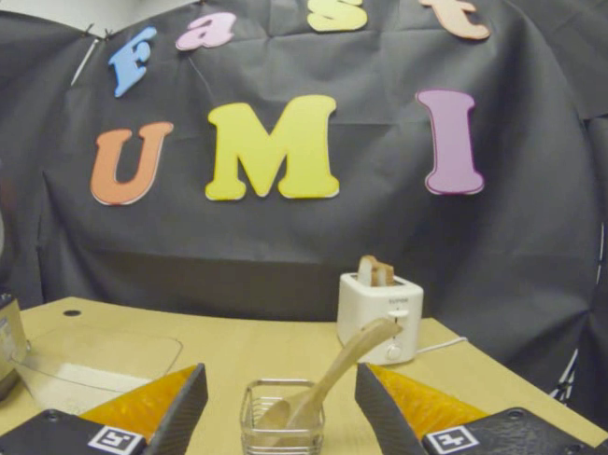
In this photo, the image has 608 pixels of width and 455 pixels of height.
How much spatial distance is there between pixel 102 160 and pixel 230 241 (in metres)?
0.61

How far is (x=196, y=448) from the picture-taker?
0.24m

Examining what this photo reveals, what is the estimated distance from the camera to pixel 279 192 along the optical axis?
30.05 inches

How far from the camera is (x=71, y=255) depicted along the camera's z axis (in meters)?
0.88

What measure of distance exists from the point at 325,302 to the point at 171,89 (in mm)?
910

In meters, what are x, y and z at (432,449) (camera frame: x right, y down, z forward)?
(0.038, 0.067, 0.057)

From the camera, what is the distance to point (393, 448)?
0.07 metres

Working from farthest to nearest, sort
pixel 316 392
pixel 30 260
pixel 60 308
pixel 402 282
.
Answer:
pixel 30 260, pixel 60 308, pixel 402 282, pixel 316 392

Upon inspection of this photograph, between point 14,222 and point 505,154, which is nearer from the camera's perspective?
point 505,154

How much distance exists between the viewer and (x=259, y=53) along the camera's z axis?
2.691 ft

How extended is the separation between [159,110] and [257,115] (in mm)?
367

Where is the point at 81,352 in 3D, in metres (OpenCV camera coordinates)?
(-0.433, 0.270, 0.436)

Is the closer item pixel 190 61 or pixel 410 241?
pixel 410 241

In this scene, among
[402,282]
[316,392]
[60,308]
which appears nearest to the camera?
[316,392]

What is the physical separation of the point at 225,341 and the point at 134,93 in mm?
1010

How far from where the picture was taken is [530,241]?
0.65 m

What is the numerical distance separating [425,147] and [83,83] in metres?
1.37

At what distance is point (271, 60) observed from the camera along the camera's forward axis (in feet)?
2.65

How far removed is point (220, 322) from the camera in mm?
749

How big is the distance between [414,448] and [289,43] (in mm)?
1039

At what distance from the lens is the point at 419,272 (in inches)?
27.81

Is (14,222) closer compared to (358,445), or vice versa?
(358,445)

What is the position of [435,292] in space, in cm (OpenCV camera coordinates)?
(33.1, 17.3, 70.2)
